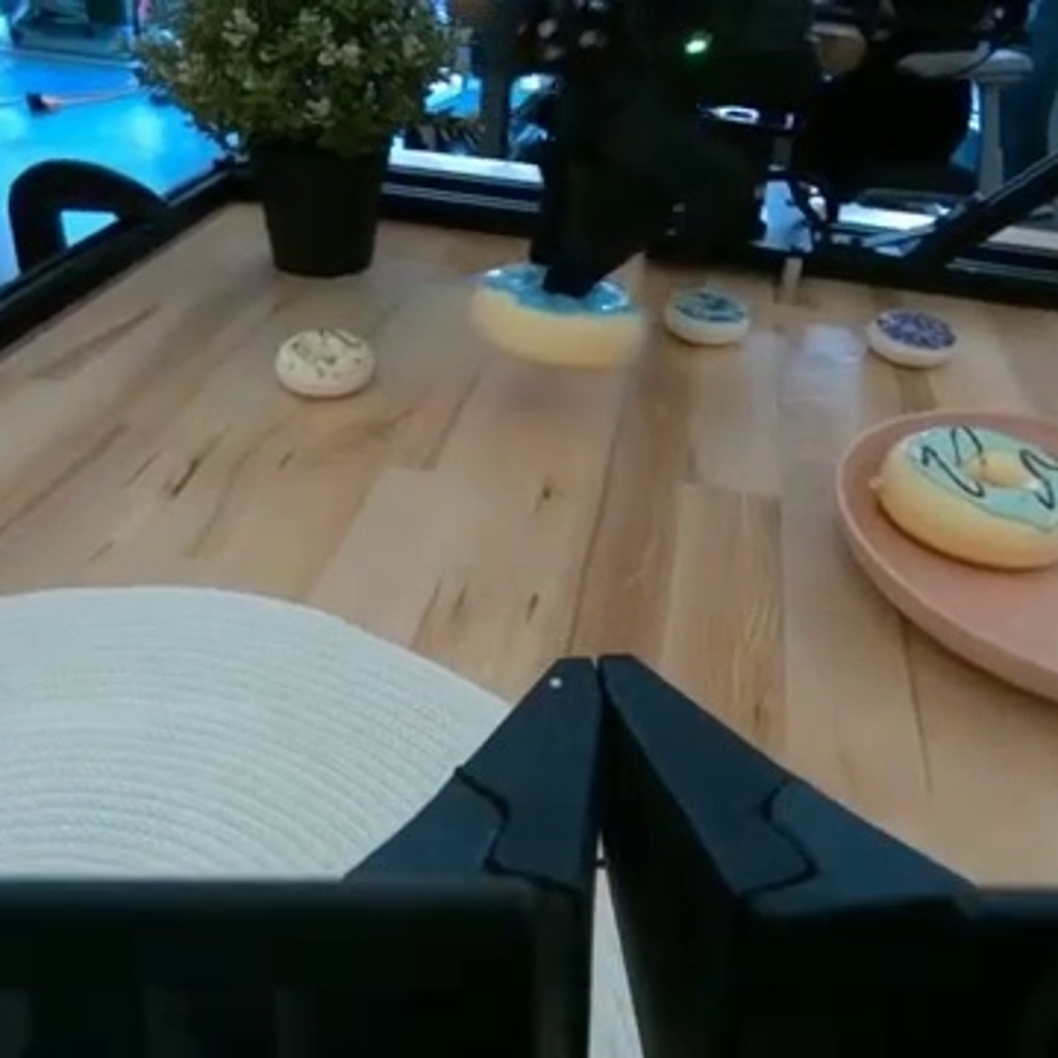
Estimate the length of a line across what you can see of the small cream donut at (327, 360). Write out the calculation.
Actual span ≈ 4.9 cm
Opposite edges: (274, 364), (374, 364)
Apparent span = 374 - 274 = 100 px
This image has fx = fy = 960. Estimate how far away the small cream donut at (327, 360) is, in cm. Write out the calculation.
Depth = focal length * actual span / apparent span = 960 * 4.9 / 100 = 47.0 cm
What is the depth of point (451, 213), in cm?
69.0
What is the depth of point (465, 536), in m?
0.390
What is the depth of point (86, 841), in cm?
25.7
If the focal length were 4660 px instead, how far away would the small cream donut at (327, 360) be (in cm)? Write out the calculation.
Depth = focal length * actual span / apparent span = 4660 * 4.9 / 100 = 228.3 cm
